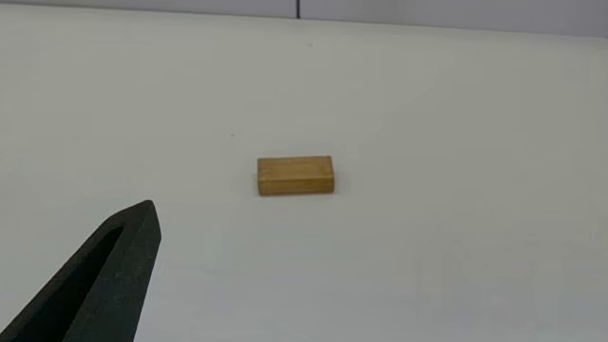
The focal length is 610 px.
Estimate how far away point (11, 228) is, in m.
0.42
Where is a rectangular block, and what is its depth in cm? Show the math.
Location: (296, 175)
Edges: (256, 177), (334, 174)
Size in the image = sqrt((334 - 256)^2 + (177 - 174)^2) = 78 px
Physical size ≈ 5.8 cm
Distance from the camera = focal length * physical size / size in the image = 610 * 5.8 / 78 = 45.4 cm
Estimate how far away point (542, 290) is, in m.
0.39
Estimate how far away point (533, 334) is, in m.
0.36
